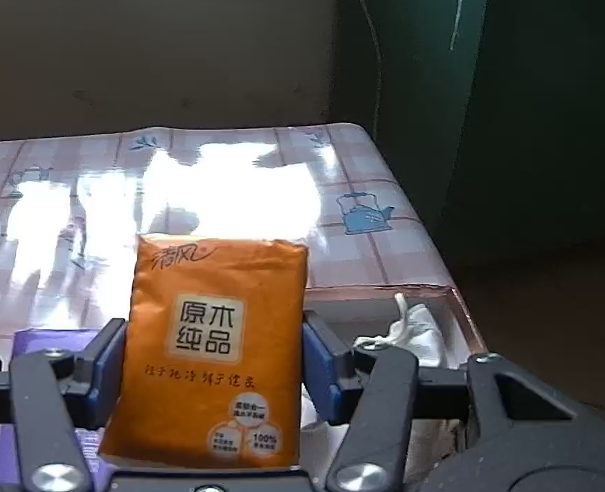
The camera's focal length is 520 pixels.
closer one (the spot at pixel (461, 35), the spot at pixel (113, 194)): the spot at pixel (113, 194)
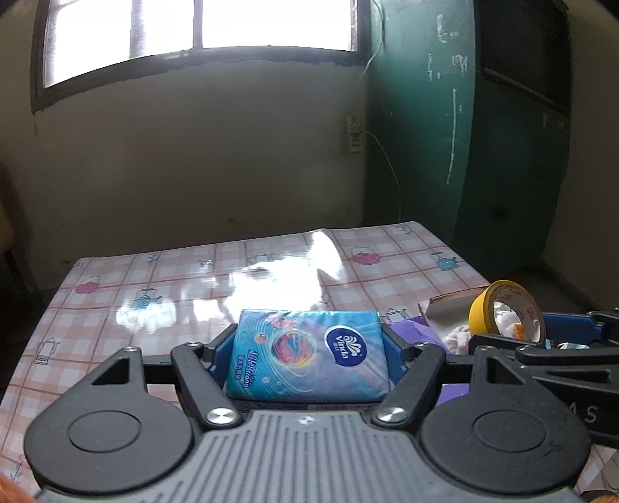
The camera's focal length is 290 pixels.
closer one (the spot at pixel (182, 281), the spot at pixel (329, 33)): the spot at pixel (182, 281)
